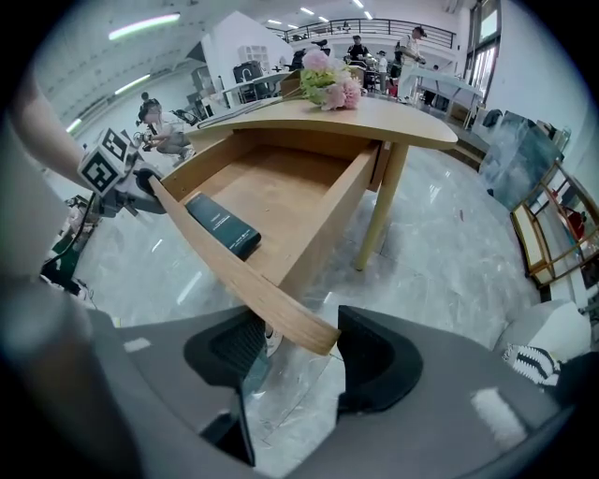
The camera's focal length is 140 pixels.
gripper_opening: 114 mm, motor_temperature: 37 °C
**How far from the camera would you say the table leg at pixel (380, 216) is? Roughly is fine. Use a full sentence.**
The estimated depth of the table leg at pixel (380, 216) from the camera is 0.31 metres.

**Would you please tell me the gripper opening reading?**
114 mm

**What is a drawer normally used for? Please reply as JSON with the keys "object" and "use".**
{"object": "drawer", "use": "storing items inside furniture"}

**Can you tell how far the spot at pixel (318, 160) is from the camera? Roughly is fine. Use a full sentence.**
The spot at pixel (318, 160) lies at roughly 0.25 metres from the camera.

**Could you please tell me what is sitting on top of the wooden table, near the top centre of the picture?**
Pink flowers

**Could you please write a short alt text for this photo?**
A wrist-level fisheye view of a gripper near a wooden table with flowers on top and an open drawer holding a dark box.

**Checking: how far is the table leg at pixel (380, 216) from the spot at pixel (246, 143)? Roughly is fine. Use a full sentence.**
The vector from the table leg at pixel (380, 216) to the spot at pixel (246, 143) has a length of 0.39 metres.

